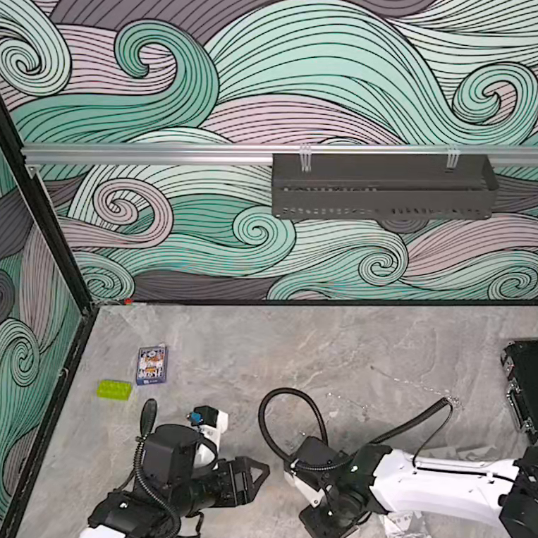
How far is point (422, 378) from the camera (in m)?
1.091
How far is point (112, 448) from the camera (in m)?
0.993
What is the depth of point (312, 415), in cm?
85.1
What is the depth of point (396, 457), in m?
0.632
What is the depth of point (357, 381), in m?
1.097
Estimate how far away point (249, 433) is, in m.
1.012
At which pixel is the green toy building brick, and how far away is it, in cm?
(118, 391), 105.5 cm
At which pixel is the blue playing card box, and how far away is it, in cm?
(152, 361), 110.4 cm
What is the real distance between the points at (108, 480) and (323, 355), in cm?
50.0
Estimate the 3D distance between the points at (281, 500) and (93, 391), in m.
0.458
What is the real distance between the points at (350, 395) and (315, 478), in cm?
38.4
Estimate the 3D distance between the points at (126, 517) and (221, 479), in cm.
16.7
